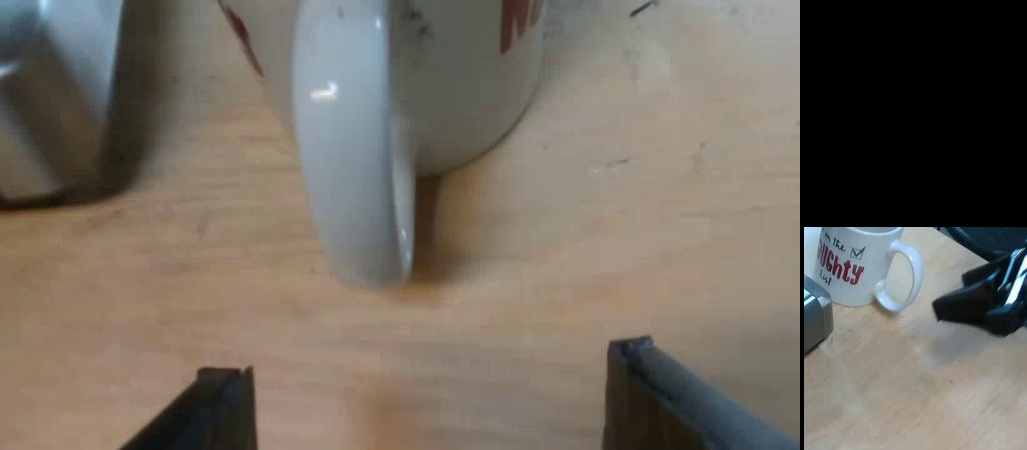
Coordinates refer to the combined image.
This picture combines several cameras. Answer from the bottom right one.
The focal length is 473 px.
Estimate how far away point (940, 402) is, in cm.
46.6
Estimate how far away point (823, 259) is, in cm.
48.5
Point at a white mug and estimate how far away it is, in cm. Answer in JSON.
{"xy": [858, 254], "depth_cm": 45.6}
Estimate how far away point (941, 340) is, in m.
0.516
